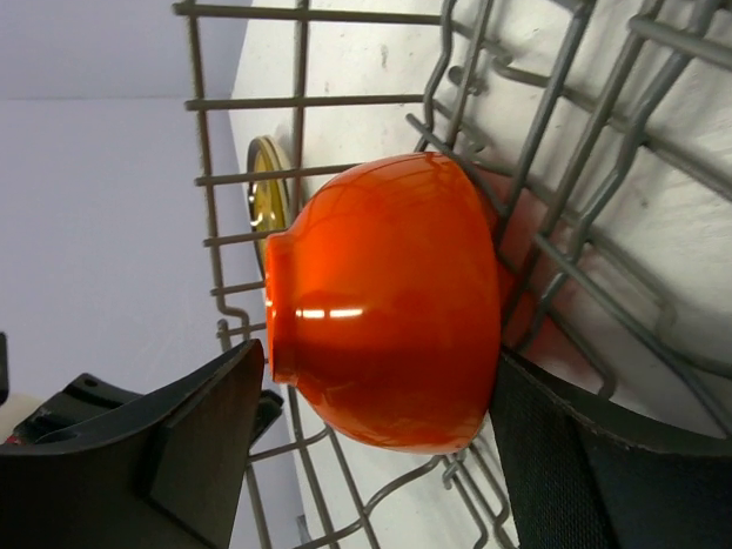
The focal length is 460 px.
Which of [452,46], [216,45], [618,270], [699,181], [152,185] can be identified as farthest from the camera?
[152,185]

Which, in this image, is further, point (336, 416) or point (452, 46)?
point (452, 46)

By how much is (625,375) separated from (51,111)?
0.826m

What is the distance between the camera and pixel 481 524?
0.205 m

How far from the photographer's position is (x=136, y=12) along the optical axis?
504 millimetres

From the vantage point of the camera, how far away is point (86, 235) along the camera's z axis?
69.7cm

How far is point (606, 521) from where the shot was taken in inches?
2.68

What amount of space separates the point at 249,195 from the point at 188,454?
435 millimetres

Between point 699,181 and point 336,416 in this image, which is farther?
point 336,416

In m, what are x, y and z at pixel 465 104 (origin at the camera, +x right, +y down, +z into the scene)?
(0.036, -0.061, 0.164)

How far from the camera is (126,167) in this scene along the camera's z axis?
28.42 inches

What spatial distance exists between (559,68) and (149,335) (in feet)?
2.405

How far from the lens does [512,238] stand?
0.153 m

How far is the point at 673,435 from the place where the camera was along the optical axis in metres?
0.072

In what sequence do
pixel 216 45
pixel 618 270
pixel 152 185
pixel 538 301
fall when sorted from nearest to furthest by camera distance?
pixel 618 270, pixel 538 301, pixel 216 45, pixel 152 185

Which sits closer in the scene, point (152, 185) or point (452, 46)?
point (452, 46)

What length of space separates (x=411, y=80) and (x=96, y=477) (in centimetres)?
19.0

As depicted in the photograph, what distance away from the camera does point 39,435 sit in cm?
22.7

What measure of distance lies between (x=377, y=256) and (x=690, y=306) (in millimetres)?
72

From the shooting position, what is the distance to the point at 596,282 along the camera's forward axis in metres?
0.124

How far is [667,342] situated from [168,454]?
11.1 cm

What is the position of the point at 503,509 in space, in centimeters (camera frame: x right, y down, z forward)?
(5.6, 9.5, 18.4)

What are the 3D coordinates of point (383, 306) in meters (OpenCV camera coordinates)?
(0.004, 0.008, 0.113)
